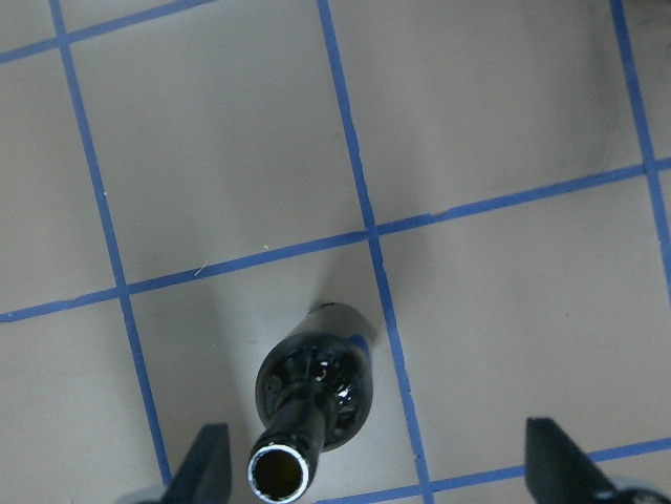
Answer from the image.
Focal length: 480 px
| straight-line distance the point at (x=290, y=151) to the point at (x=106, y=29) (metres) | 0.211 |
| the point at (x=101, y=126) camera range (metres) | 0.461 |
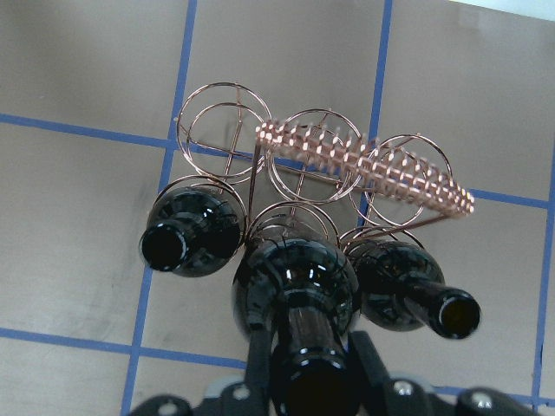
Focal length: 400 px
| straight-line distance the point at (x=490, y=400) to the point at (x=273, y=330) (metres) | 0.088 |
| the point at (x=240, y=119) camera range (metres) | 0.470 |
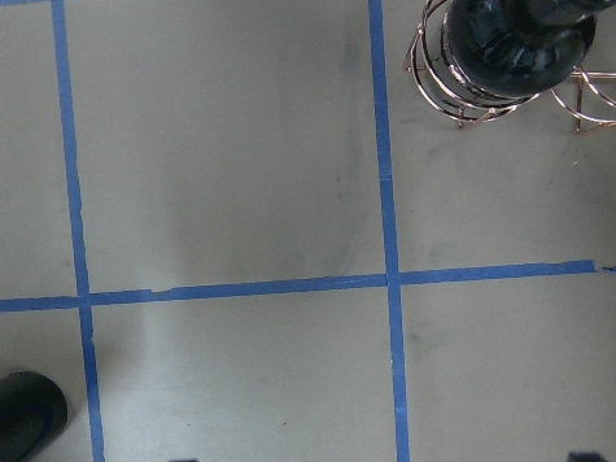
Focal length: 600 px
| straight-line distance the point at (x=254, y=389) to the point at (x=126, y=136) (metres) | 0.222 |
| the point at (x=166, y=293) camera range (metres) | 0.478 |
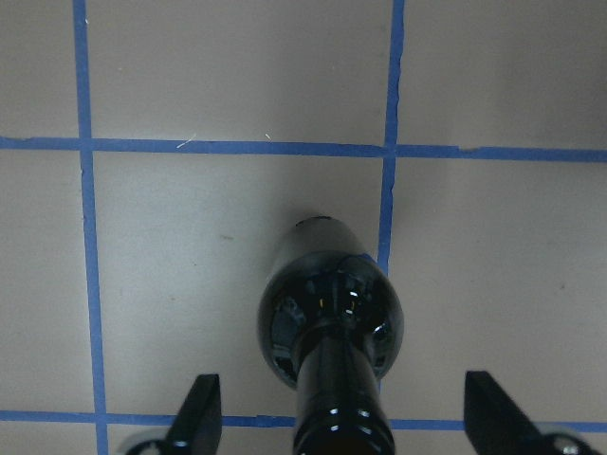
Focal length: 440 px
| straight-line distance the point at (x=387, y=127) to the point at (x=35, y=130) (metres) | 0.278 |
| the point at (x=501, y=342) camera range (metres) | 0.378 |
